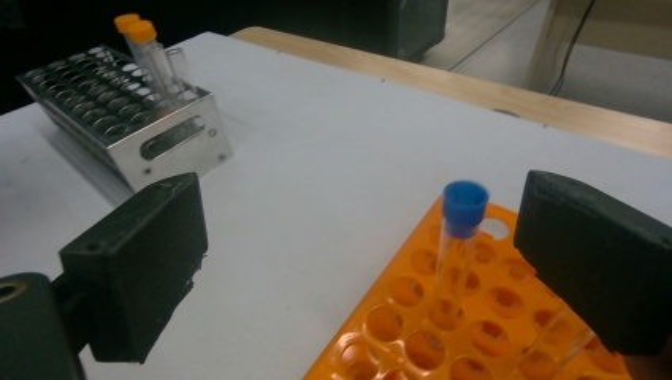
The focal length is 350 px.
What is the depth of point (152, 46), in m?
0.304
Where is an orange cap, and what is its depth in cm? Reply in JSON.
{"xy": [127, 19], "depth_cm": 31.0}
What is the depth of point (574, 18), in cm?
120.5
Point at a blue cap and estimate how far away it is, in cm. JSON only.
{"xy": [465, 193], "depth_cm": 13.1}
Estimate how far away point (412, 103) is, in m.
0.410
